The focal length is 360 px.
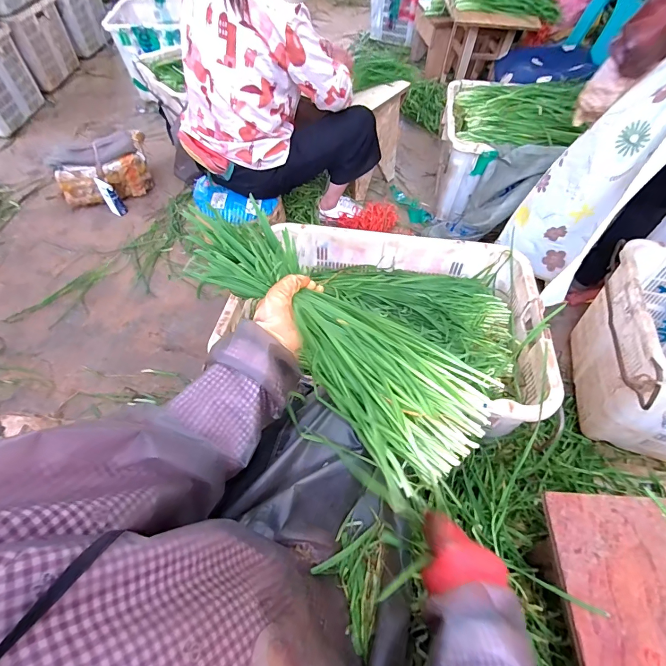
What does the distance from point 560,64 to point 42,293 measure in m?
2.38

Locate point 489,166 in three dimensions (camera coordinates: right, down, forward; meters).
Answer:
(0.528, -0.560, 1.202)

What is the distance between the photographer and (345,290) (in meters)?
0.90

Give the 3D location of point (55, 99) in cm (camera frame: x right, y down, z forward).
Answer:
(-154.5, -129.8, 198.5)

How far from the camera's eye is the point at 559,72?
156.2cm

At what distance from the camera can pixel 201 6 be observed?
823mm

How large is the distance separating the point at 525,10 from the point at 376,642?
96.03 inches

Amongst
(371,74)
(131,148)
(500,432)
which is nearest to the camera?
(500,432)

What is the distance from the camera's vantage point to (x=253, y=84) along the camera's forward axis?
0.91 m

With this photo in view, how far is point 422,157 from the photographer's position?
6.086 feet

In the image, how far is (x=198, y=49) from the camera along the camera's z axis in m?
0.88

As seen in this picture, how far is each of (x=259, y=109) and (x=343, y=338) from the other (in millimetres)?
819

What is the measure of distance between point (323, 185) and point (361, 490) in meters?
1.23

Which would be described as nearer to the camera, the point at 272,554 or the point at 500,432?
the point at 272,554

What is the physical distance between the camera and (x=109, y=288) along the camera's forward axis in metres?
1.27

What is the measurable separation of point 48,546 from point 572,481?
100.2 centimetres

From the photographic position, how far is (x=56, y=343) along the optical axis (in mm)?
1163

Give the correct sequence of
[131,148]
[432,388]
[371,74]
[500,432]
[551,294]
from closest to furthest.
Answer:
[432,388] → [500,432] → [551,294] → [371,74] → [131,148]

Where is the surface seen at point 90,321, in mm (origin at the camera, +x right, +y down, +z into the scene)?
(-819, -39, 1206)

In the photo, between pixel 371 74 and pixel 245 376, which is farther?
pixel 371 74

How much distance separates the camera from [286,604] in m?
0.30

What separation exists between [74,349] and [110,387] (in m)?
0.21
